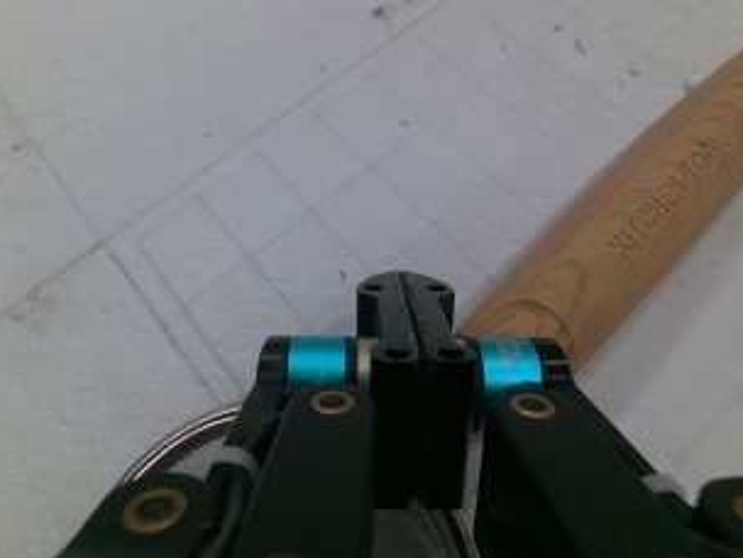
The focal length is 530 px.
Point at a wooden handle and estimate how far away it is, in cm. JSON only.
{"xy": [568, 297], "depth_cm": 9.5}
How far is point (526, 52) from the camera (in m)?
0.15
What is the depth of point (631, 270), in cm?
11.0
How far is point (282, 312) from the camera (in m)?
0.12
